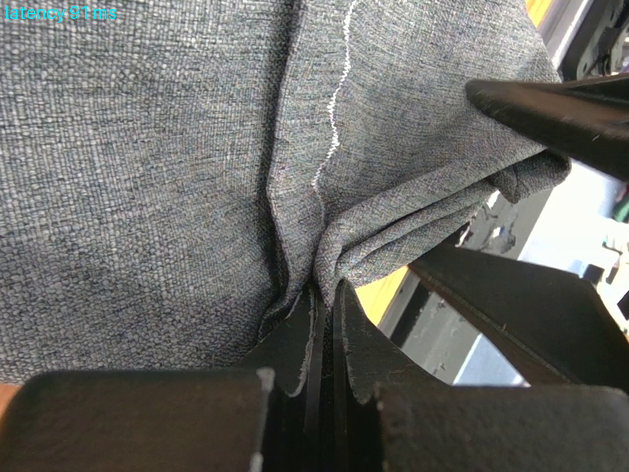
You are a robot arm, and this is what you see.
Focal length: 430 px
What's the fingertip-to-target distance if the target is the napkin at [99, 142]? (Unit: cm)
~8.7 centimeters
